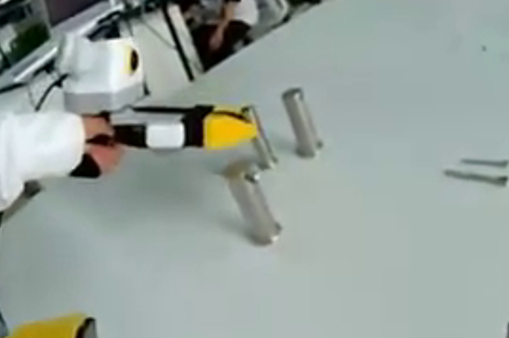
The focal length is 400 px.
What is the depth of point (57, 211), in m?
0.449
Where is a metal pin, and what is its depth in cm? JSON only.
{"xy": [308, 143], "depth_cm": 37.6}
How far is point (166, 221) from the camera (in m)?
0.361
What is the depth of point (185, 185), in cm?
40.8
